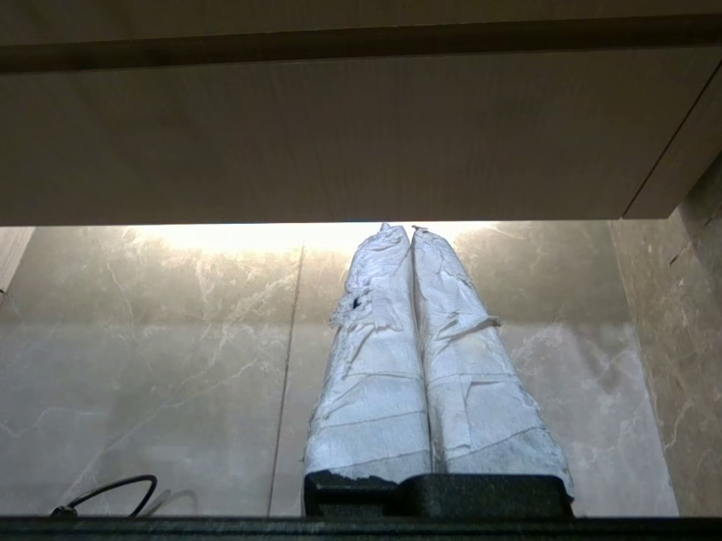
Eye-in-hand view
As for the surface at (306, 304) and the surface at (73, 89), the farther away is the surface at (306, 304).
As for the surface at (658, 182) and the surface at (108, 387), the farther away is the surface at (108, 387).
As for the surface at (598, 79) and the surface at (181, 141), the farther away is the surface at (181, 141).
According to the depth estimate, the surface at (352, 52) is 440 millimetres from the camera.
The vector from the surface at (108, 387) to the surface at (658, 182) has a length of 843 millimetres.
